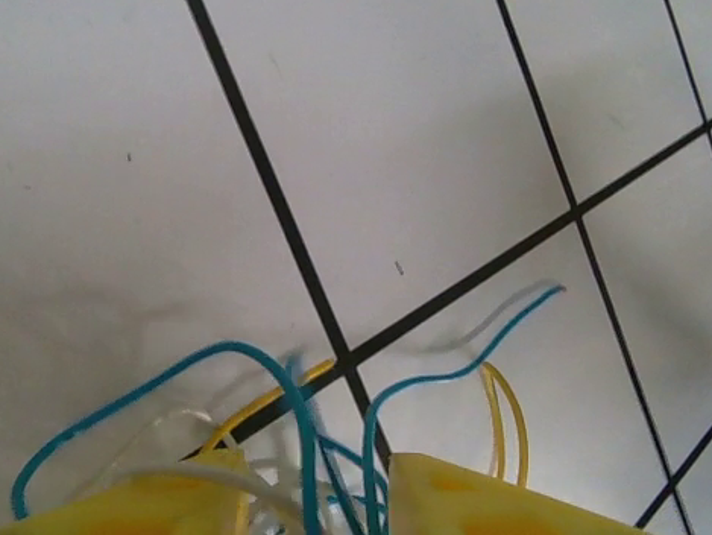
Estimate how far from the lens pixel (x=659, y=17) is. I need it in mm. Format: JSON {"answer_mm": 240}
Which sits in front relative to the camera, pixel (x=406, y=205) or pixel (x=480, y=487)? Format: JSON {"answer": "pixel (x=480, y=487)"}
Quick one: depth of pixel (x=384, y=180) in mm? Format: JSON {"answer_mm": 152}
